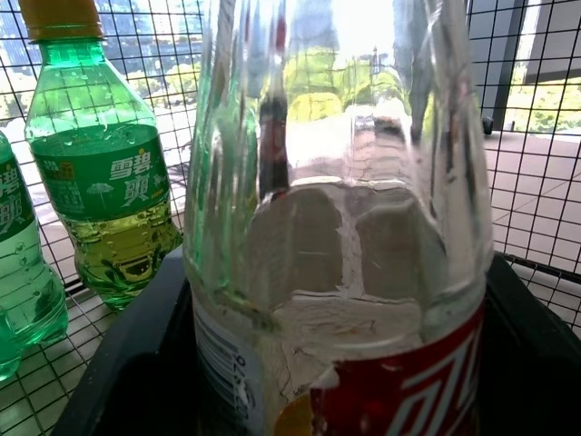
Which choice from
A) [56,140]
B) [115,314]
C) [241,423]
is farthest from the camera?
[115,314]

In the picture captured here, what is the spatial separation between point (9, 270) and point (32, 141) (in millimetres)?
64

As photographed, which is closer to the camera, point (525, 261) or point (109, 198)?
point (109, 198)

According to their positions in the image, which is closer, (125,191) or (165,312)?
(165,312)

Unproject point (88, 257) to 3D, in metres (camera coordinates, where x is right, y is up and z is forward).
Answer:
(-0.108, -0.021, 0.190)

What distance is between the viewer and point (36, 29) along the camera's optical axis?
15.8 cm

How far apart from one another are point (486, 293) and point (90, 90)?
18.6cm

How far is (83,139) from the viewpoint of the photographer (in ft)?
0.546

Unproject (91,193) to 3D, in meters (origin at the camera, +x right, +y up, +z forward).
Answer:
(-0.097, 0.012, 0.172)

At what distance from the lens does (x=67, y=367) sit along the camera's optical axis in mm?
193

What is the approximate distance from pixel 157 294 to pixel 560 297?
0.244 m

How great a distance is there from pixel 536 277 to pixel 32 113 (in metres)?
0.307

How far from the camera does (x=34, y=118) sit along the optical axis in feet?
0.554

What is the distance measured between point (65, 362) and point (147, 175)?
0.115 meters

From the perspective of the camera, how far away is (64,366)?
0.634ft

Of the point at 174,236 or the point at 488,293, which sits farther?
the point at 174,236

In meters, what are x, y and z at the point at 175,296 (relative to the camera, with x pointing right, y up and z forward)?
(-0.021, -0.014, 0.066)

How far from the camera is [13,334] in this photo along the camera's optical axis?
0.584 feet

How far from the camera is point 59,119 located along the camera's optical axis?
16.5cm

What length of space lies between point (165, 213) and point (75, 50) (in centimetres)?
9.1

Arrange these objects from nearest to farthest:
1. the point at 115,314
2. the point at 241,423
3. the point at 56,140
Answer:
the point at 241,423 < the point at 56,140 < the point at 115,314

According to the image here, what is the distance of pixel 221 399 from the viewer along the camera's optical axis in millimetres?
59

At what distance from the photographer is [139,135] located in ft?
0.591
